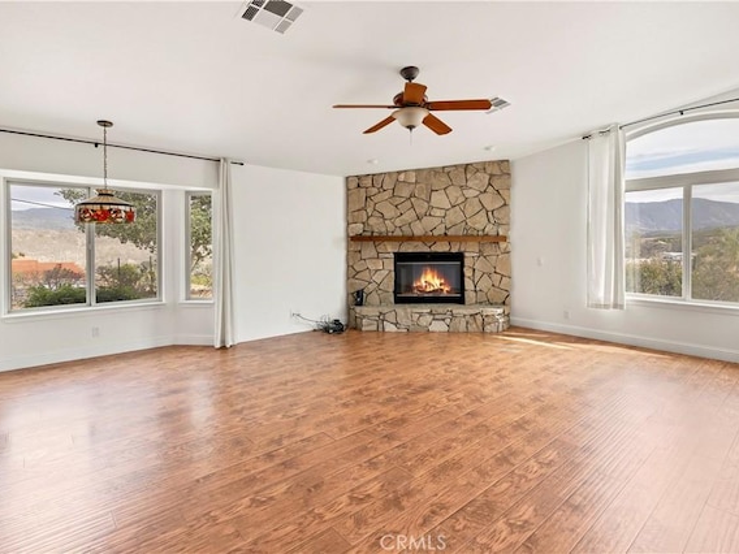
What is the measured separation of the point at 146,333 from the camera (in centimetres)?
566

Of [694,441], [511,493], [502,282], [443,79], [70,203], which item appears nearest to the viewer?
[511,493]

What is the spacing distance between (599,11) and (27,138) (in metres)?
5.32

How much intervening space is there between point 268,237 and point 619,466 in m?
5.19

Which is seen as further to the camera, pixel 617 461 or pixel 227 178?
pixel 227 178

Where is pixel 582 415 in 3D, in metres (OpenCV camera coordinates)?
(1.68, 1.09, 3.04)

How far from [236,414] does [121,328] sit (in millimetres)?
3166

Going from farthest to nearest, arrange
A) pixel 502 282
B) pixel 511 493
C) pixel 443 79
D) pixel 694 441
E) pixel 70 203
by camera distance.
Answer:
pixel 502 282 > pixel 70 203 > pixel 443 79 > pixel 694 441 > pixel 511 493

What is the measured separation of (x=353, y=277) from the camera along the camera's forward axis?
709 centimetres

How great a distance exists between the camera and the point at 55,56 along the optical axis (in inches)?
108

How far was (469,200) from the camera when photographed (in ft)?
21.9

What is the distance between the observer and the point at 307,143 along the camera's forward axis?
4905 mm

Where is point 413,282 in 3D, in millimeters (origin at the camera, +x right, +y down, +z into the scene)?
(786, 104, 6995)

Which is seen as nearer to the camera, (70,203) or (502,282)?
(70,203)

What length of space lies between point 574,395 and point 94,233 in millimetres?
5997

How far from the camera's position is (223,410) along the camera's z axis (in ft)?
11.0

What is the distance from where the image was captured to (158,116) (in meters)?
3.84

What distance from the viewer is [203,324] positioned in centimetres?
584

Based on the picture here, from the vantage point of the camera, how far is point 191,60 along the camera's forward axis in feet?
9.37

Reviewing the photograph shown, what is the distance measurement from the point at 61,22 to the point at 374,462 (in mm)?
3205

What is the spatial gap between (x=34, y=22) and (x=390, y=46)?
2.13 meters

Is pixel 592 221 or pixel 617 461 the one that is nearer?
pixel 617 461

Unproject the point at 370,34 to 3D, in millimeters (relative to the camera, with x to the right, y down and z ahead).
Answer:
(9, -1605, 2619)
